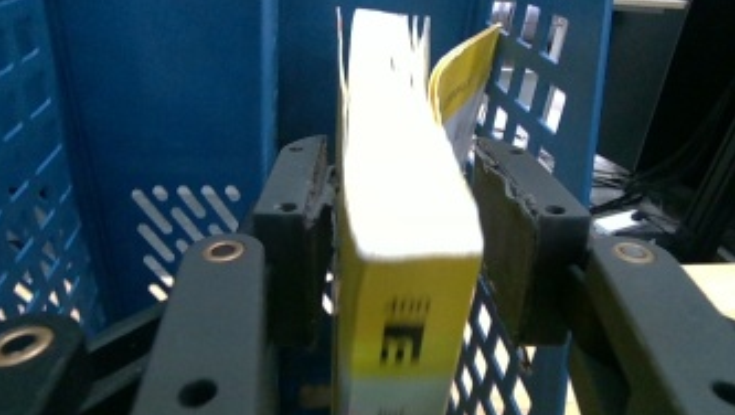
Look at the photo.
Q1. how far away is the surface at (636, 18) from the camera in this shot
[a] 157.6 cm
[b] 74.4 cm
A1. [a] 157.6 cm

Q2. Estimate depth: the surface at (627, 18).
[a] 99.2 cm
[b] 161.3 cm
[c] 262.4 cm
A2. [b] 161.3 cm

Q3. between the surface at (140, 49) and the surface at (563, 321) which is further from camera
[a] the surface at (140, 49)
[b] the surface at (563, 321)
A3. [a] the surface at (140, 49)

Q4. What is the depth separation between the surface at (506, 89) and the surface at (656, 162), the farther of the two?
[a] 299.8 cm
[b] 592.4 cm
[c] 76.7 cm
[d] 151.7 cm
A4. [d] 151.7 cm

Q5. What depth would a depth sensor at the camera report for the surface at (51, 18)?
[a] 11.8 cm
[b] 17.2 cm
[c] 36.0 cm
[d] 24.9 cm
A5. [b] 17.2 cm

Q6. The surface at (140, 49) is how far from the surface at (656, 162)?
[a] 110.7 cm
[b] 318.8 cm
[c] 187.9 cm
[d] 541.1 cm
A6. [c] 187.9 cm

